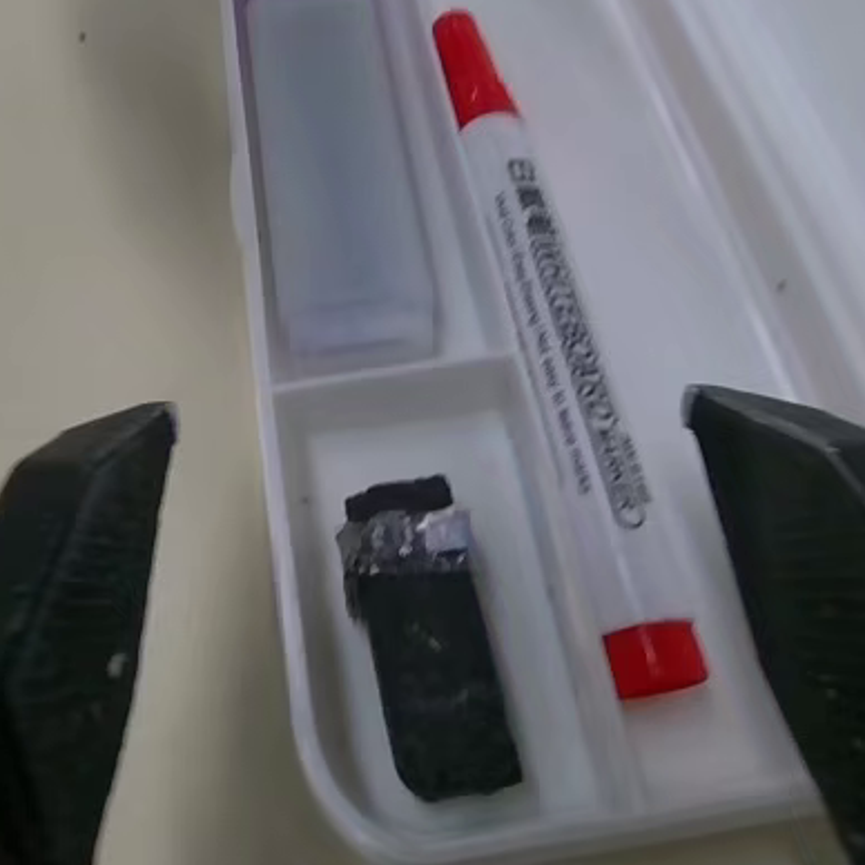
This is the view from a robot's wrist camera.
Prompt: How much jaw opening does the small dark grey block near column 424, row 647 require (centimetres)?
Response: Around 1.7 cm

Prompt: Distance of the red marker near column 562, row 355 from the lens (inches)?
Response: Around 5.5 in

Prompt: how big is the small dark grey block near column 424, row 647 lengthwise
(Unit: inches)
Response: Around 1.7 in

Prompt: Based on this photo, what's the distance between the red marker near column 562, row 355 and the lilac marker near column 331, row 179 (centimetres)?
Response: Around 5.0 cm

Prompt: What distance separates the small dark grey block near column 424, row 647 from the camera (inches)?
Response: Around 4.7 in

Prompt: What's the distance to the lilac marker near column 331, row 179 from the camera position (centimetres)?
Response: Around 15.4 cm

